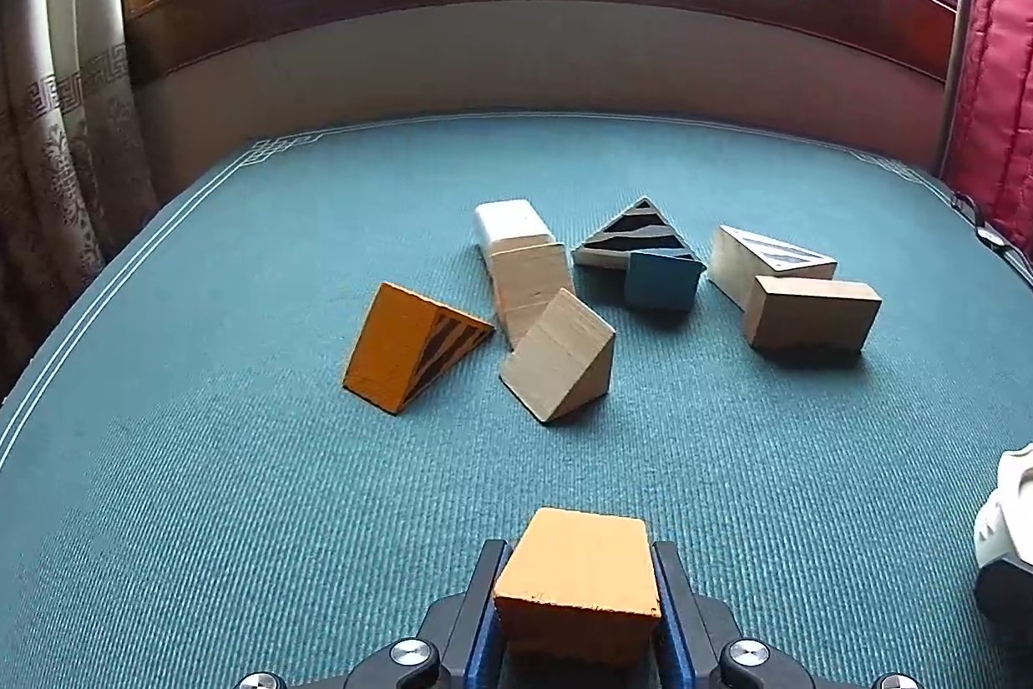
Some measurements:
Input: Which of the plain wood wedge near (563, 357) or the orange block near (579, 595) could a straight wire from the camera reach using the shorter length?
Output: The orange block.
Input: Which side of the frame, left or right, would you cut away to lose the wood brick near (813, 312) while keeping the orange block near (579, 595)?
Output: Right.
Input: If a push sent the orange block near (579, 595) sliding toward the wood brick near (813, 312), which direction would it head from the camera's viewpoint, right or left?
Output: Right.
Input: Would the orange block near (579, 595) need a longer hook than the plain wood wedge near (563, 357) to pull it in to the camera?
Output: No.
